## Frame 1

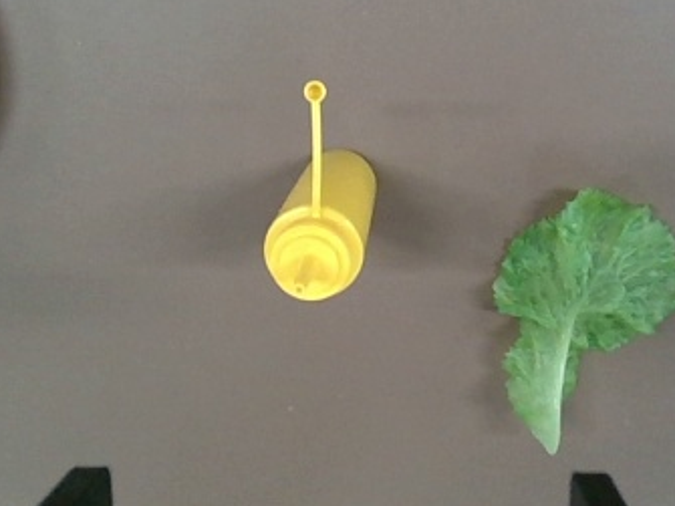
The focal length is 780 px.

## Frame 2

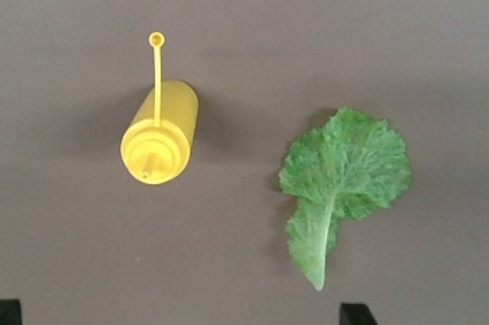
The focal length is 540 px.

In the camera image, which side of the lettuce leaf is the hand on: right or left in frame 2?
left

